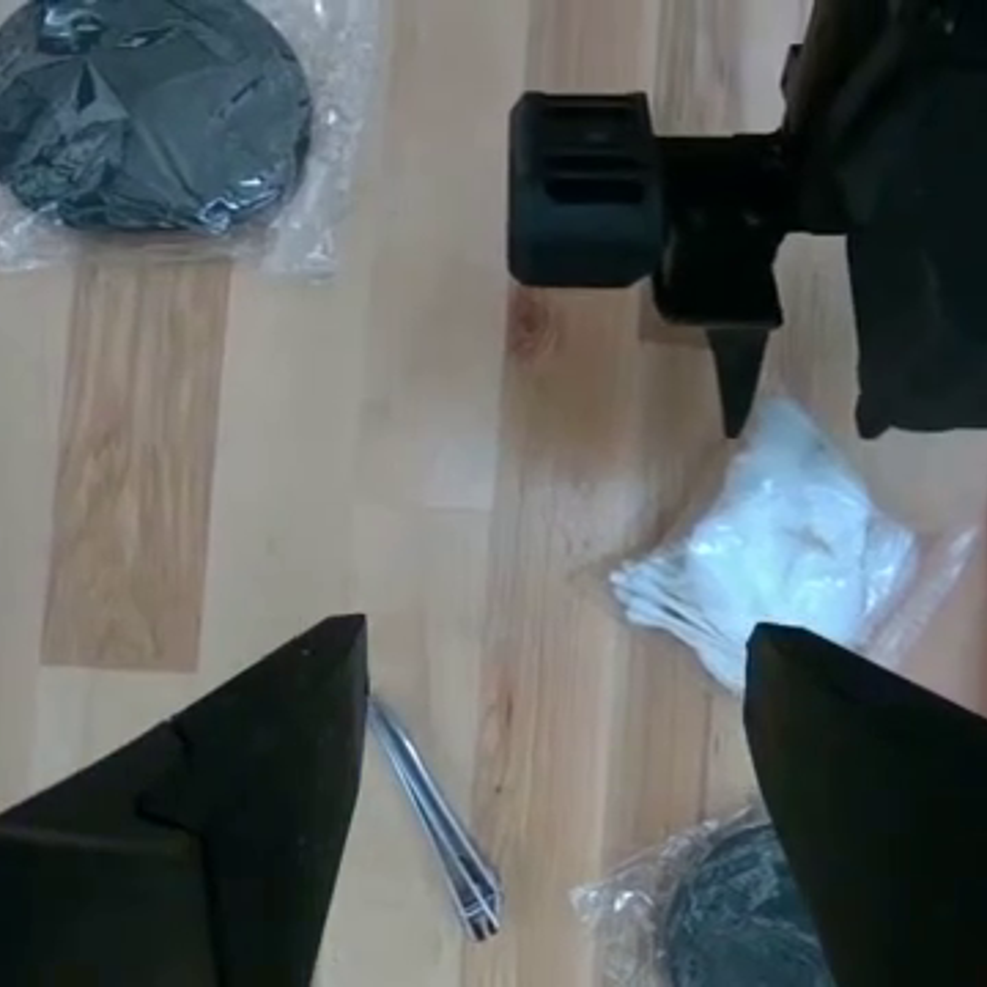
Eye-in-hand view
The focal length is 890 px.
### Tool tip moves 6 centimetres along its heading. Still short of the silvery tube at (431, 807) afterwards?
Yes

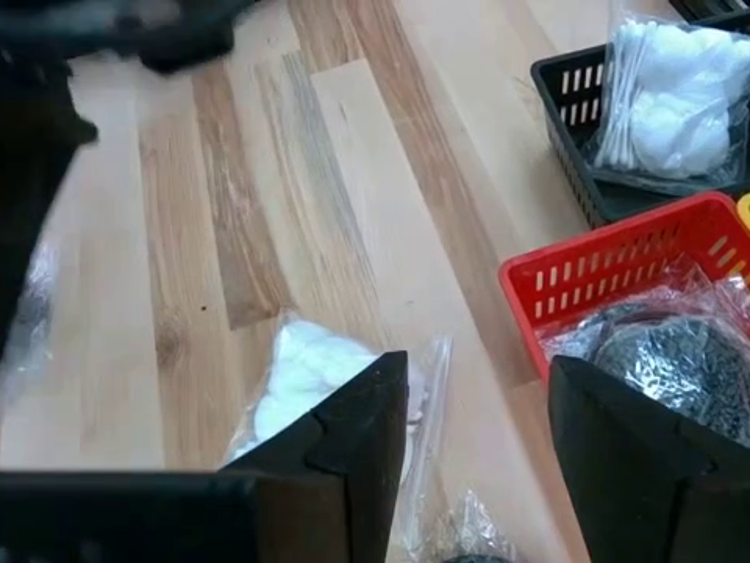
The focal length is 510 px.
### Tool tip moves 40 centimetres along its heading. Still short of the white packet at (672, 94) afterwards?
No

